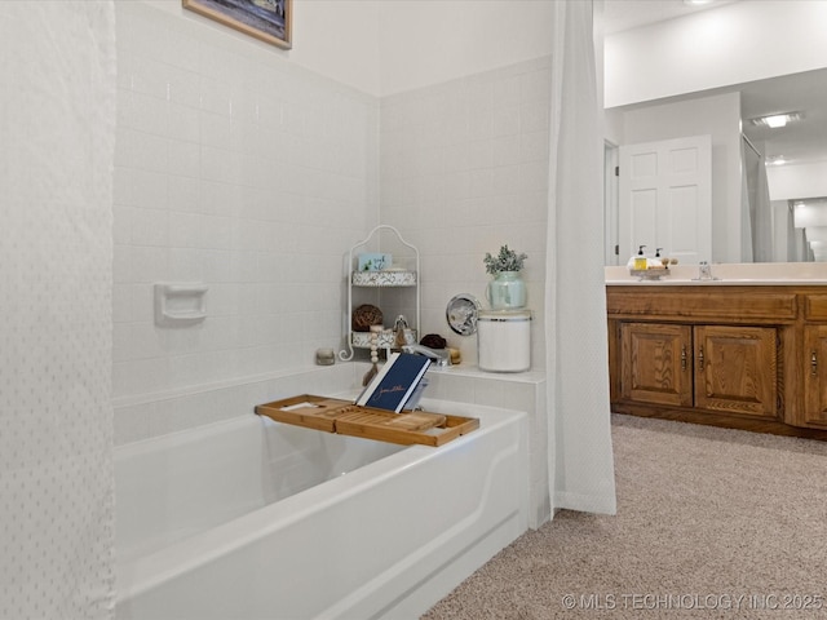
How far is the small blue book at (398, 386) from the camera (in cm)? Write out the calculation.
Edges: (416, 353), (378, 409)
True span ≈ 24.8 cm
Span in the image = √((416 - 378)² + (409 - 353)²) = 68 px
Focal length ≈ 590 px
Depth = focal length · true span / span in the image = 590 · 24.8 / 68 = 215.2 cm
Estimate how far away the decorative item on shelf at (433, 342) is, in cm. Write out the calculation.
Edges: (422, 337), (447, 346)
True span ≈ 11.5 cm
Span in the image = √((447 - 422)² + (346 - 337)²) = 27 px
Depth = focal length · true span / span in the image = 590 · 11.5 / 27 = 251.3 cm
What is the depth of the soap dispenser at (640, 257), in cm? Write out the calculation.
Edges: (640, 245), (640, 270)
True span ≈ 17.8 cm
Span in the image = 270 - 245 = 25 px
Depth = focal length · true span / span in the image = 590 · 17.8 / 25 = 420.1 cm
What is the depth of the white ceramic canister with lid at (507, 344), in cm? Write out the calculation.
Edges: (503, 310), (503, 373)
True span ≈ 23.8 cm
Span in the image = 373 - 310 = 63 px
Depth = focal length · true span / span in the image = 590 · 23.8 / 63 = 222.9 cm
